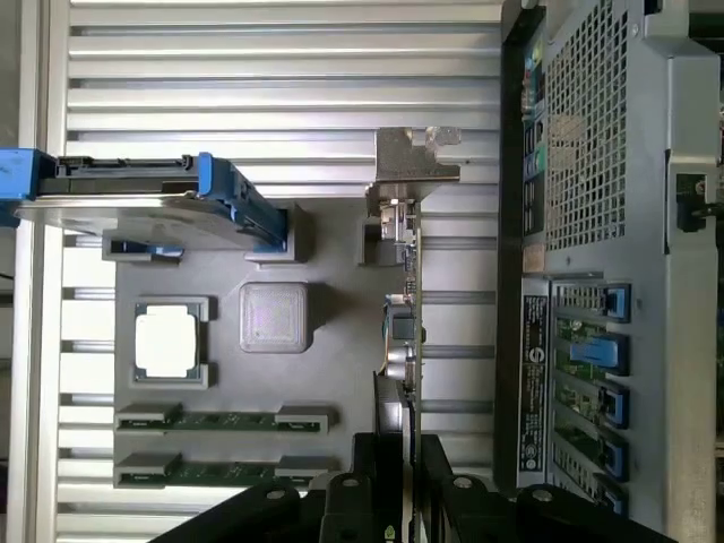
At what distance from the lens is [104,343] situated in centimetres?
33.0

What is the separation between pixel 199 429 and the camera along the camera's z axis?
0.291 meters

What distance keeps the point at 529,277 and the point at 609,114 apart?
0.127 m

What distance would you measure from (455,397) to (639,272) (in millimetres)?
183

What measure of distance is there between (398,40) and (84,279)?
0.970 feet

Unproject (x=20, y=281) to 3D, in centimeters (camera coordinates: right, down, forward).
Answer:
(-25.6, 0.3, 33.2)

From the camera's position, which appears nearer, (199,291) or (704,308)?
(704,308)

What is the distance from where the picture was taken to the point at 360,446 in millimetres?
121

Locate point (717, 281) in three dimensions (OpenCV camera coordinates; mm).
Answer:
(120, 1, 148)

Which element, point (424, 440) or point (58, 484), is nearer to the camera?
point (424, 440)

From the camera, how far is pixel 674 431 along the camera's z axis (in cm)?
14.6

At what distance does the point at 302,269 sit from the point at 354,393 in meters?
0.096

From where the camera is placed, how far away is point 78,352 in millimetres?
332

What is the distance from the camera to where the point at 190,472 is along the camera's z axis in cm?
30.9

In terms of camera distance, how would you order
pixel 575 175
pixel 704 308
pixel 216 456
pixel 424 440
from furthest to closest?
pixel 216 456 → pixel 575 175 → pixel 704 308 → pixel 424 440

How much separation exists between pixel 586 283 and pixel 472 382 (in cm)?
12.1

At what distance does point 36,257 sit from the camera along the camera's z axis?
0.334m

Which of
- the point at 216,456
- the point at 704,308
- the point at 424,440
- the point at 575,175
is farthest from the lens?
the point at 216,456

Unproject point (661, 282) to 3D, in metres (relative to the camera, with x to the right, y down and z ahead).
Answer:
(0.103, 0.002, 0.151)

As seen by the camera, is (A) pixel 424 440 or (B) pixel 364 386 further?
(B) pixel 364 386

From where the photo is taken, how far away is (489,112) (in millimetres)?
324

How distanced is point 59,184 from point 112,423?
0.736ft

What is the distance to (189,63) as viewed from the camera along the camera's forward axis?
0.334 metres
